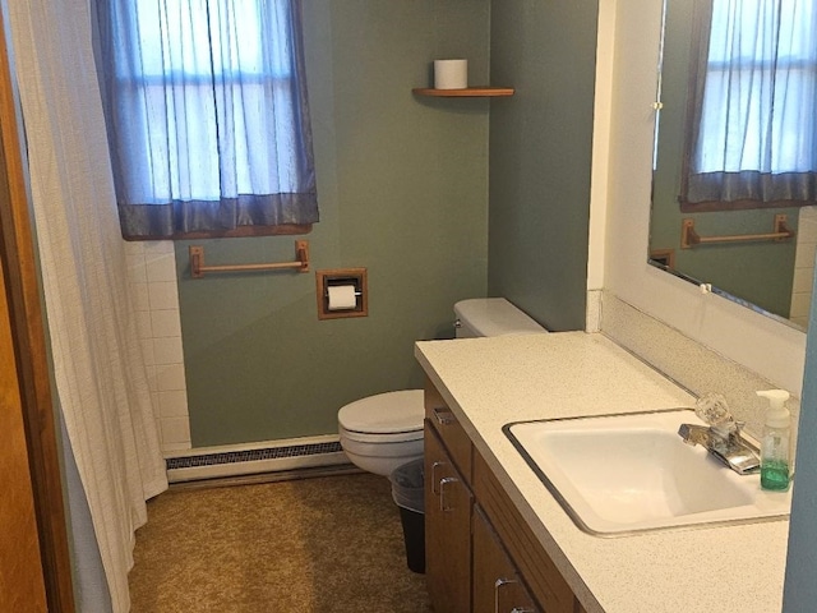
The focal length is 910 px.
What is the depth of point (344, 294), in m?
3.562
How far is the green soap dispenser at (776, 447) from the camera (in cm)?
164.2
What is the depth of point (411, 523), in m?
2.938
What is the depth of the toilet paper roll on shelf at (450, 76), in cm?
330.9
